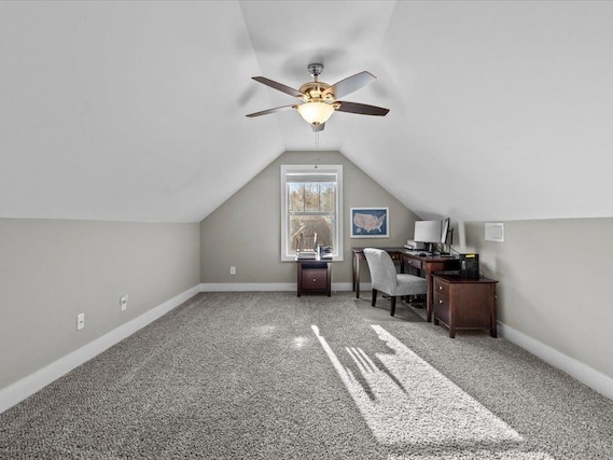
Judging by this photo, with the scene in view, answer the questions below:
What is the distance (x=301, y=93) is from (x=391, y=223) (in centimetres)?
343

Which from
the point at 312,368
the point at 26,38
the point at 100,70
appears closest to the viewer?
the point at 26,38

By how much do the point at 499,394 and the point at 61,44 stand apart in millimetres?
3026

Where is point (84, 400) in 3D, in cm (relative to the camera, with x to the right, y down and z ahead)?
(-143, 110, 199)

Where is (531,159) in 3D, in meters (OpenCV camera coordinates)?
(1.50, -0.47, 1.99)

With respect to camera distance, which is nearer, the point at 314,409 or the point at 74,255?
the point at 314,409

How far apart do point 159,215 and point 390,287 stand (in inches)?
116

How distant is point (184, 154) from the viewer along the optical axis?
281 centimetres

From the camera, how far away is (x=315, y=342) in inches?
117

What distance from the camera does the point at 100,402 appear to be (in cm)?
197

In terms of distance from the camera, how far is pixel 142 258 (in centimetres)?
351

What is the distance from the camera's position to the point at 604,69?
124 cm

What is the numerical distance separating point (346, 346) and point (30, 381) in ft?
7.73

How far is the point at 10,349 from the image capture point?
1.95m

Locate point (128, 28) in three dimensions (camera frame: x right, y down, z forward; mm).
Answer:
(-843, -957, 1460)

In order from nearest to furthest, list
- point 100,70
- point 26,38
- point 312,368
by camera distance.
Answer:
point 26,38, point 100,70, point 312,368

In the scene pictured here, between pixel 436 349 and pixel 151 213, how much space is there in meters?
3.28

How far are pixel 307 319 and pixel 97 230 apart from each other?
7.78ft

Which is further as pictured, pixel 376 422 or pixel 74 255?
pixel 74 255

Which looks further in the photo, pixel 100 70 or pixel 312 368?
pixel 312 368

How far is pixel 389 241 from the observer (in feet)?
17.1

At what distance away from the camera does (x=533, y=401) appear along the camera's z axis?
74.9 inches

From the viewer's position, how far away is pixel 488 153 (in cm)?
228
